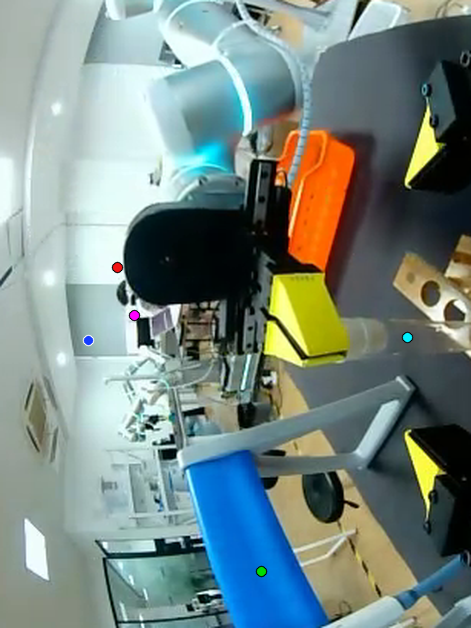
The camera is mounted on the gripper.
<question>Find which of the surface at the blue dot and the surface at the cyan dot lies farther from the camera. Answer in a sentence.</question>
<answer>For the surface at the blue dot versus the surface at the cyan dot, the deeper object is the surface at the blue dot.</answer>
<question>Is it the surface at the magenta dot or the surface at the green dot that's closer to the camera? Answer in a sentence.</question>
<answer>Of the two, the surface at the magenta dot and the surface at the green dot, the one nearest the camera is the surface at the green dot.</answer>
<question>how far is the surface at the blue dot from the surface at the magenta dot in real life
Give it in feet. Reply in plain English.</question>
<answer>Straight-line distance, the surface at the magenta dot to the surface at the blue dot: 3.8 ft.</answer>
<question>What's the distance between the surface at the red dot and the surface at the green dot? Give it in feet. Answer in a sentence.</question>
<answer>The estimated distance from the surface at the green dot to the surface at the red dot is 18.9 ft.</answer>
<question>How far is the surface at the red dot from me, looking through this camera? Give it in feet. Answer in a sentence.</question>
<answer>The range from the camera to the surface at the red dot is 17.9 ft.</answer>
